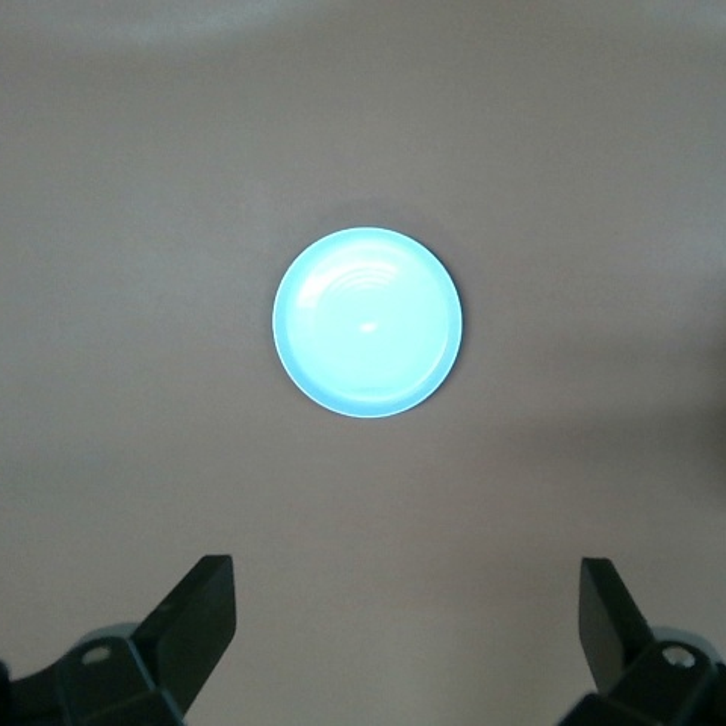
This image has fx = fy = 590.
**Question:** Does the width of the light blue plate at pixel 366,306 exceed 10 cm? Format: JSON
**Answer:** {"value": true}

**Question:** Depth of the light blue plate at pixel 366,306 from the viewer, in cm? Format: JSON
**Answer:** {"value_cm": 58.2}

